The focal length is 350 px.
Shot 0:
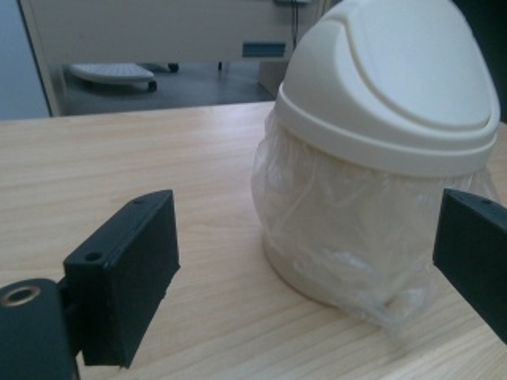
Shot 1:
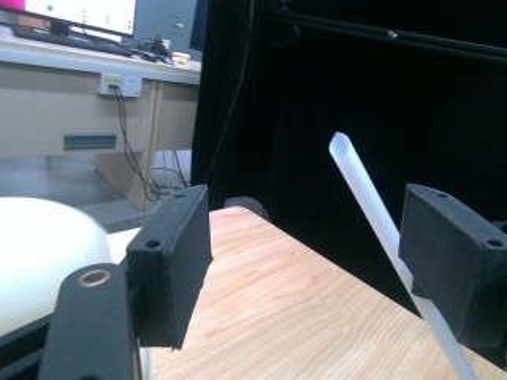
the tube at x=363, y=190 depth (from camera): 17.1 cm
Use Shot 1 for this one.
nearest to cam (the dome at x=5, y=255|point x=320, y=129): the dome at x=5, y=255
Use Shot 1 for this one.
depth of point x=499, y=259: 6.4 cm
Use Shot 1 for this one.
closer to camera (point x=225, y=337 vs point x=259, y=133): point x=225, y=337
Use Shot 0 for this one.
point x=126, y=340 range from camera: 7.0 cm
